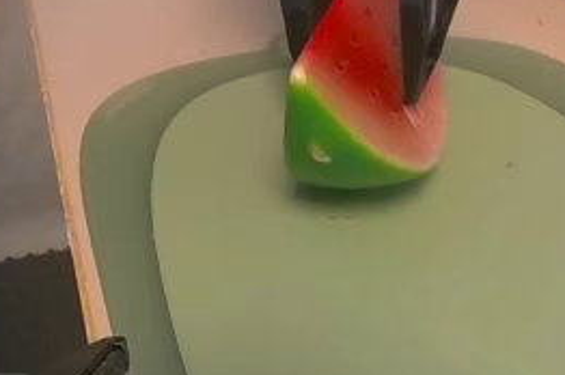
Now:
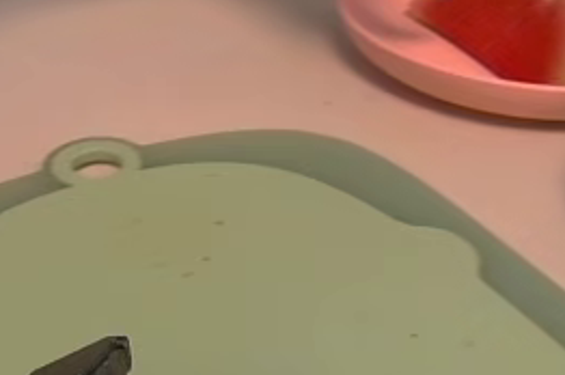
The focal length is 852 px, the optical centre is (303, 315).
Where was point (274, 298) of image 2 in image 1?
[471, 191]
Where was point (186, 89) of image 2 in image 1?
out of view
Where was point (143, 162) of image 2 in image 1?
hidden
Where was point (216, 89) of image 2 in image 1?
out of view
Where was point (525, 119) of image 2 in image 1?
out of view
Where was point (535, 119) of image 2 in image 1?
out of view
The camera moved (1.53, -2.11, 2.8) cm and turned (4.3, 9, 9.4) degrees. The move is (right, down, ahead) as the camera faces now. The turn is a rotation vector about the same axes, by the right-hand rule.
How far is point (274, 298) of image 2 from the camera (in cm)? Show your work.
Match in image 1: (471, 191)
Lens distortion: small
Corrected for the turn = (471, 191) rotated by (-4.3, -9, -9.4) degrees = (318, 243)
Parallax in y = 243 − 298 = -55 px
Pixels from centre = 243 − 315 = -72 px
Depth = (focal length × move down − pixels from centre × move ahead) ÷ parallax = (852 × (-2.11) − (-72) × 2.8) ÷ (-55) = (-1797.72 − (-201.6)) ÷ (-55) = -1596.12 ÷ (-55) = 29.0 cm
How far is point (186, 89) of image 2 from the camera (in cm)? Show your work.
Match in image 1: out of view, so can't triangulate
Estimated depth ≈ 40.4 cm
